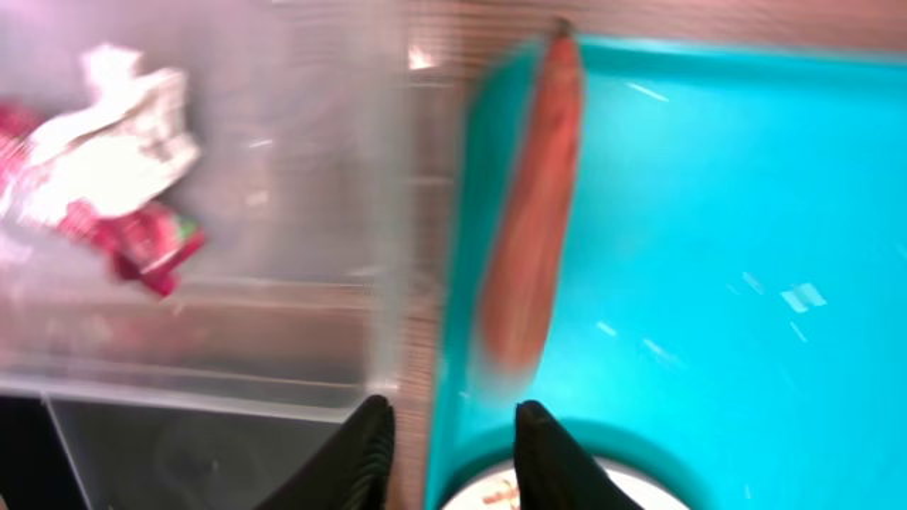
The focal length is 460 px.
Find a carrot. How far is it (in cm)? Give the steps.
Position in the image: (520, 281)
Edge pixels: (511, 191), (571, 202)
Apparent span = sqrt((571 - 511)**2 + (202 - 191)**2) = 61 px
True span ~ 3.1 cm
Distance from the camera = focal length * true span / apparent span = 460 * 3.1 / 61 = 23.4 cm
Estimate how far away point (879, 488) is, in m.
0.263
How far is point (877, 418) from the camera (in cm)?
24.9
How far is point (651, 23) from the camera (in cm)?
20.4
